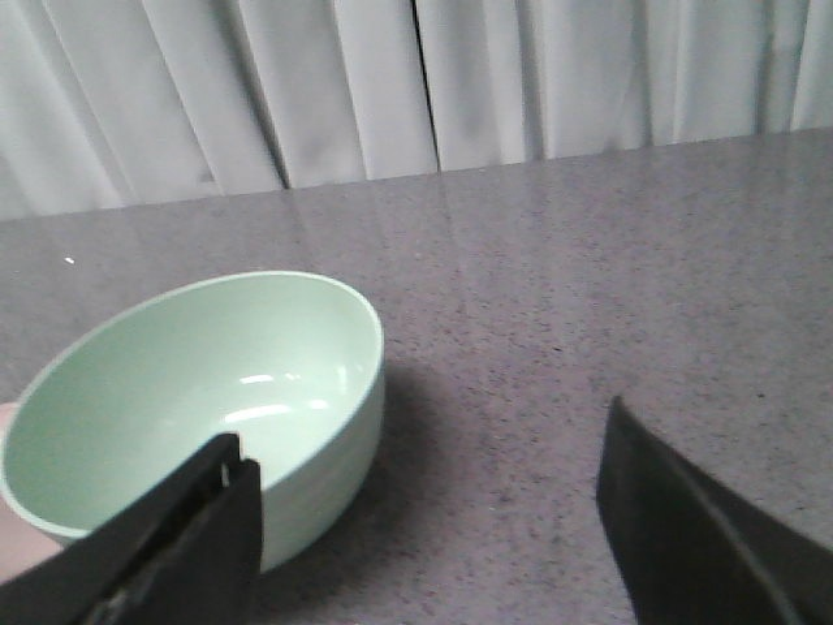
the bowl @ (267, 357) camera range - 430 millimeters.
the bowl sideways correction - 102 millimeters left.
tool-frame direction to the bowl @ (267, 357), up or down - Down.
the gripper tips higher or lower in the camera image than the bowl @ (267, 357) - Lower.
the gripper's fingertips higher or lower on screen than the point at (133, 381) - Lower.
